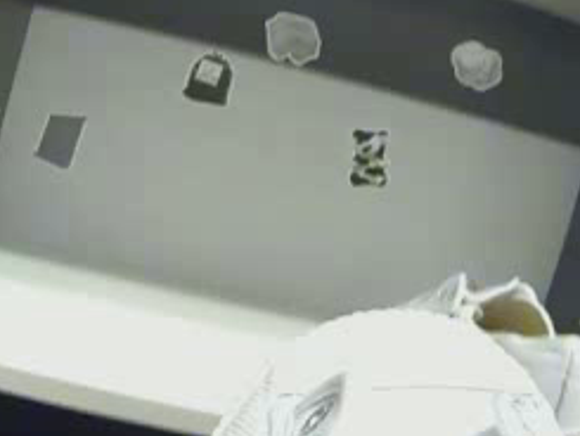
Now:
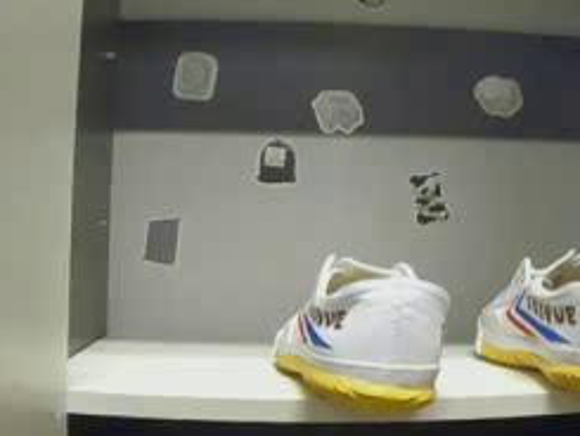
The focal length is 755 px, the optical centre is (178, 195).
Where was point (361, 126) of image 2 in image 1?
[314, 60]
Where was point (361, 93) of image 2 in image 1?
[323, 24]
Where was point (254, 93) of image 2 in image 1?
out of view
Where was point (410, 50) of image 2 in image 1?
out of view
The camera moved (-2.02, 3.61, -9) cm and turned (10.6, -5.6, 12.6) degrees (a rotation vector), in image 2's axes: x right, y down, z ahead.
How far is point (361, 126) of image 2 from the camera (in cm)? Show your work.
In image 1: (314, 60)
Lens distortion: too large to triangulate
Depth by eye ~ 70.8 cm
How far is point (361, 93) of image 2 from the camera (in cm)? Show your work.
In image 1: (323, 24)
Lens distortion: too large to triangulate
Depth by eye ~ 70.9 cm
